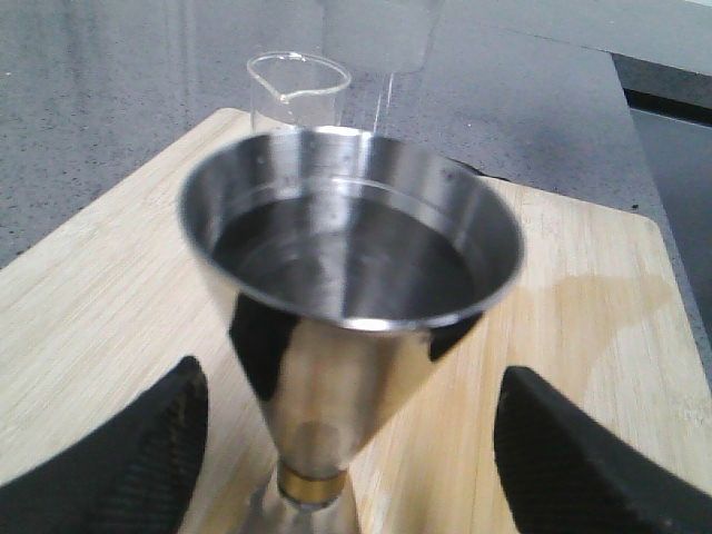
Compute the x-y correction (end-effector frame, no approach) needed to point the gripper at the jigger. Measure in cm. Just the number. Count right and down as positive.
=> [+0.0, -3.8]
